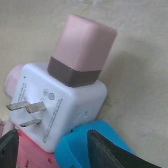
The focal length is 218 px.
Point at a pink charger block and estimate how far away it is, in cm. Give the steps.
Location: (82, 49)
Edges: (67, 85), (94, 21)
Size in the image = sqrt((94 - 67)^2 + (85 - 21)^2) = 69 px
Physical size ≈ 4.6 cm
Distance = focal length * physical size / size in the image = 218 * 4.6 / 69 = 14.5 cm
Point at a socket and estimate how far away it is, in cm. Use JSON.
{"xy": [59, 104], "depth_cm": 15.2}
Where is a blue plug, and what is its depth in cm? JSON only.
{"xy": [85, 164], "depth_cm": 13.6}
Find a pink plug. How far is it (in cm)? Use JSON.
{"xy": [37, 164], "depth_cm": 16.2}
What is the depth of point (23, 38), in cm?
26.1
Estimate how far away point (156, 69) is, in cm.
18.2
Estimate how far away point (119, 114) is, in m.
0.196
